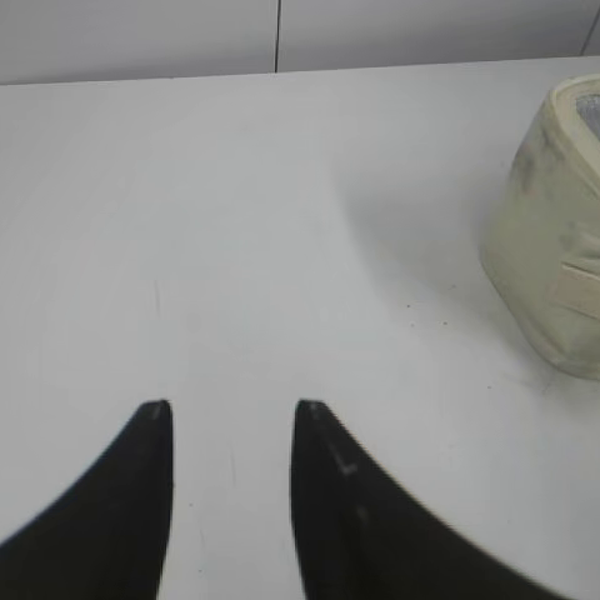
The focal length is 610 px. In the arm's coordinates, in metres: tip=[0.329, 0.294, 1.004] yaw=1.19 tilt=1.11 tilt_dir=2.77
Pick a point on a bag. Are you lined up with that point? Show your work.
Bag: pixel (554, 238)
Where the gripper would land if lowered vertically: below the picture
Error right in the picture ≈ 0.197 m
Error up in the picture ≈ 0.219 m
Picture right, in the arm's axes = (cos(yaw), sin(yaw)) = (cos(1.19), sin(1.19)) = (0.372, 0.928)
Picture up, in the arm's axes = (-sin(yaw), cos(yaw)) = (-0.928, 0.372)
Move = error right × picture right + error up × picture up = 0.197 × (0.372, 0.928) + 0.219 × (-0.928, 0.372) = (-0.130, 0.264) m
Target = tip + move = (0.329, 0.294) + (-0.130, 0.264) = (0.199, 0.558) m
Distance to move = √((-0.130)² + 0.264²) = 0.294 m
Lined up (within 0.02 m)? 0.294 ≥ 0.02, so no
